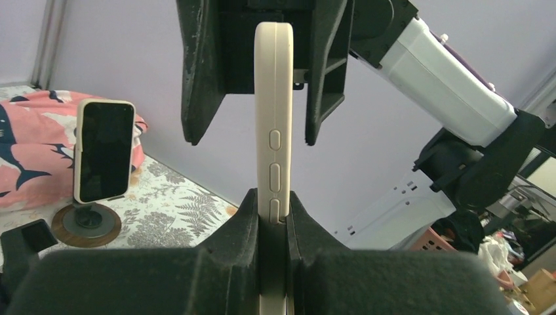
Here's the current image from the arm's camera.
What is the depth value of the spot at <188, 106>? Approx. 118 millimeters.
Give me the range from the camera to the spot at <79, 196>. Approx. 391 millimeters.
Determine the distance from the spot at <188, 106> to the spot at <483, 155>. Approx. 357 millimeters.
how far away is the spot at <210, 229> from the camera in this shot Approx. 585 millimeters.
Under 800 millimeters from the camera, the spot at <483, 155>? Yep.
